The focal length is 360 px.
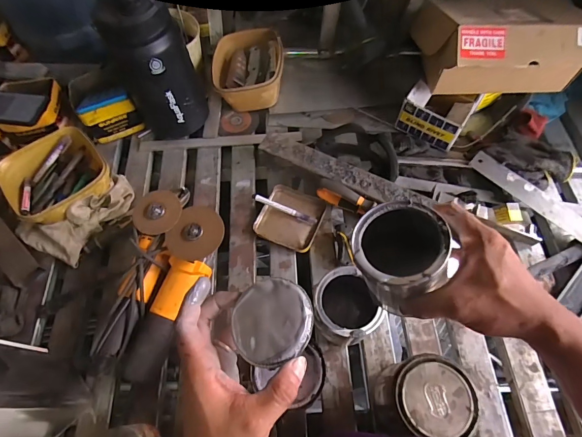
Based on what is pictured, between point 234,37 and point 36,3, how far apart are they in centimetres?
41.0

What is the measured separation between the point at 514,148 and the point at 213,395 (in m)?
0.72

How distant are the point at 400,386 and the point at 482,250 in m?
0.21

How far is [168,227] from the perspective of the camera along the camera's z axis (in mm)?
599

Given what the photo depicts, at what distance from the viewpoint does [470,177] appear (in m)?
0.72

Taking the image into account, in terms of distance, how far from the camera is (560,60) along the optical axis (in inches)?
25.06

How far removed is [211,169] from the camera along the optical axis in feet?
2.47

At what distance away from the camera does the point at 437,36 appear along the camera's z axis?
645 millimetres

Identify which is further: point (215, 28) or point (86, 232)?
point (215, 28)

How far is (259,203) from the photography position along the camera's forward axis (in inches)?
28.31

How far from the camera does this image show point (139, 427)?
19.12 inches

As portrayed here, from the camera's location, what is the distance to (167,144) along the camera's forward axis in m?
0.77

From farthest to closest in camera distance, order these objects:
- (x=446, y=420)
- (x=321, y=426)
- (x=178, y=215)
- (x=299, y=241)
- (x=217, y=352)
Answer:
(x=299, y=241) > (x=178, y=215) > (x=321, y=426) > (x=446, y=420) > (x=217, y=352)

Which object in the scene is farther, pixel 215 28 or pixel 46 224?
pixel 215 28

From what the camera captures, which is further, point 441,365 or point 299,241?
point 299,241

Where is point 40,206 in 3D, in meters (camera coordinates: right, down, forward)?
(-0.458, -0.023, 0.650)

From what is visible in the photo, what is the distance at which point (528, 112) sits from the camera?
2.389 feet

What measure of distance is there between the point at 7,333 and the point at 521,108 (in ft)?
3.49

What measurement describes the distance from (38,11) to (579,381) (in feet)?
3.53

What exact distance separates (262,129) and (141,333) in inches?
19.57

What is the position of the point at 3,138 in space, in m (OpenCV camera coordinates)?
(-0.586, -0.163, 0.727)

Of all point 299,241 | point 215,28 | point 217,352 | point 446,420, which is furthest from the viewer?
point 215,28

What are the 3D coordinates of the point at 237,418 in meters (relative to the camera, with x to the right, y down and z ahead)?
(-0.044, 0.165, 0.294)
